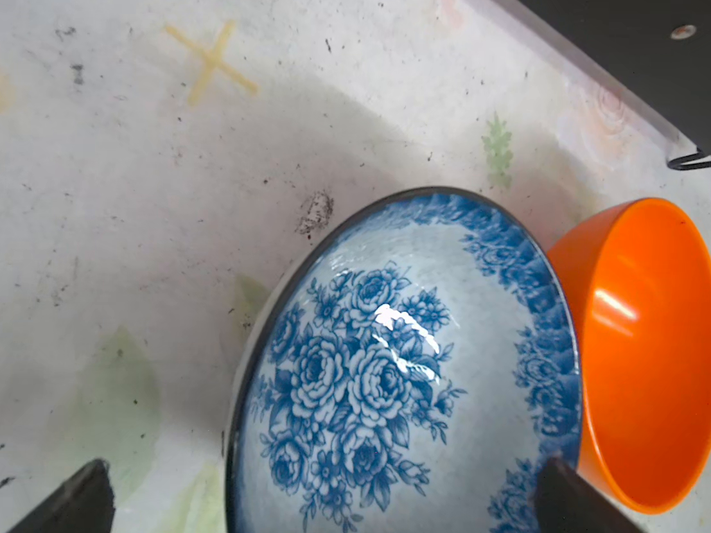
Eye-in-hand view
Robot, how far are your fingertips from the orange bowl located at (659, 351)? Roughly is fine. 0.19 m
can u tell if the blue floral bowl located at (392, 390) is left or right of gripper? Right
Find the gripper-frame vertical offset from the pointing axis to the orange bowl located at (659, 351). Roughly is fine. 0.05 m down
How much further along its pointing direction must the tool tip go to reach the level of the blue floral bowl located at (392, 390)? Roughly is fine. 0.06 m
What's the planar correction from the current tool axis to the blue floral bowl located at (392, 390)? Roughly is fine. 0.02 m right, 0.03 m down
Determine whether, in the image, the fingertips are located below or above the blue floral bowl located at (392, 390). Below
